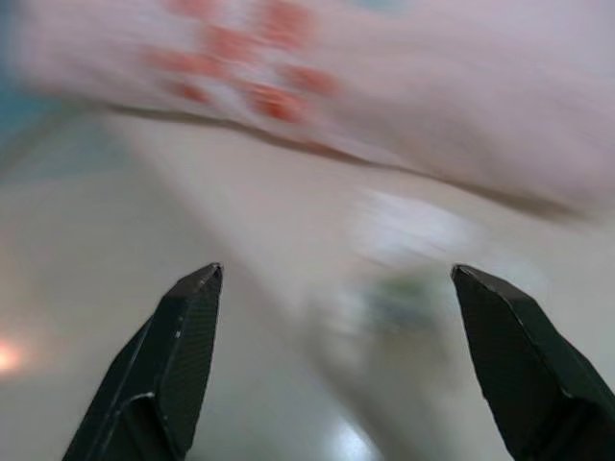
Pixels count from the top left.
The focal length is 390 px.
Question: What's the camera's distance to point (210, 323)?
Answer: 9.8 cm

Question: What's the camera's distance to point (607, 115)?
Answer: 26.5 cm

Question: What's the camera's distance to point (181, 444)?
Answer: 7.5 cm

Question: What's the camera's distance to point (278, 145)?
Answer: 42.0 cm

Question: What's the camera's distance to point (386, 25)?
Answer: 28.3 cm

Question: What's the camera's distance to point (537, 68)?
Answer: 26.4 cm

